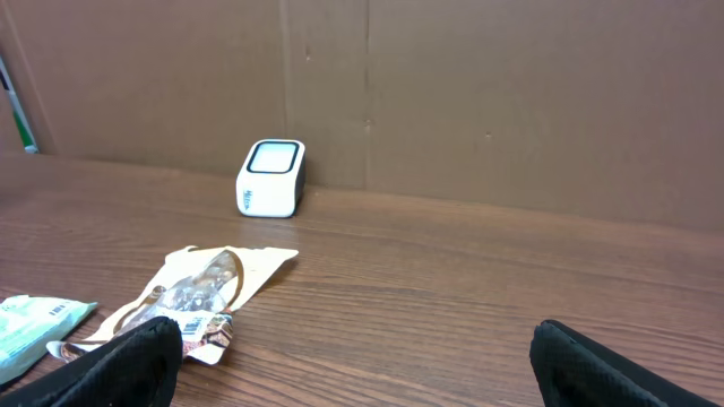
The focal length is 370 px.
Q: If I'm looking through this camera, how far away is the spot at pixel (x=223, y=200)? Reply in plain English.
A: The estimated depth of the spot at pixel (x=223, y=200) from the camera is 62 centimetres.
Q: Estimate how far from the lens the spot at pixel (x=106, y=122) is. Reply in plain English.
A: Looking through the camera, the spot at pixel (x=106, y=122) is about 77 centimetres away.
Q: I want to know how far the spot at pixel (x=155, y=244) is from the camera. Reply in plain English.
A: The spot at pixel (x=155, y=244) sits 49 centimetres from the camera.
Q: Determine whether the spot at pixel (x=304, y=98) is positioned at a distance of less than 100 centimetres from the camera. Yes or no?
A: yes
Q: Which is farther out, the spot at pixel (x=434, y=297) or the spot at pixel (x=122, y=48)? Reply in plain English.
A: Depth comparison of the spot at pixel (x=434, y=297) and the spot at pixel (x=122, y=48): the farther is the spot at pixel (x=122, y=48).
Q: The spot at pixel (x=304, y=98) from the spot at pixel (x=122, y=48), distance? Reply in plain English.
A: Between the spot at pixel (x=304, y=98) and the spot at pixel (x=122, y=48), the distance is 37 centimetres.
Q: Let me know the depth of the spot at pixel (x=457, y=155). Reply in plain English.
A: In camera coordinates, the spot at pixel (x=457, y=155) has a depth of 60 centimetres.
